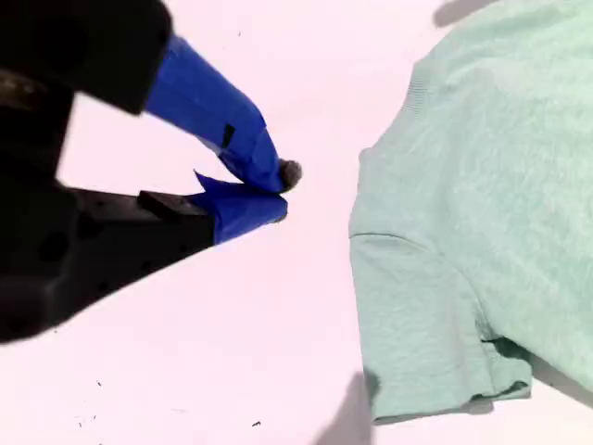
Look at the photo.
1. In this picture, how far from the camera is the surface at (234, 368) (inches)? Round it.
In this image, the depth of the surface at (234, 368) is roughly 8 inches.
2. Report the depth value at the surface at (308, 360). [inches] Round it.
The z-distance from the camera to the surface at (308, 360) is 7 inches.
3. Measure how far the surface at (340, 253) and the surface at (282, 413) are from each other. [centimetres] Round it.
The surface at (340, 253) and the surface at (282, 413) sit about 8 centimetres from each other.
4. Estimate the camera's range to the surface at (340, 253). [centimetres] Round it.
Along the camera's viewing axis, the surface at (340, 253) is 19 centimetres out.
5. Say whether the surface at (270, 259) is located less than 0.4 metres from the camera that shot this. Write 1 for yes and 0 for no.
1
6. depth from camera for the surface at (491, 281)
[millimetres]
The distance between the lens and the surface at (491, 281) is 146 millimetres.
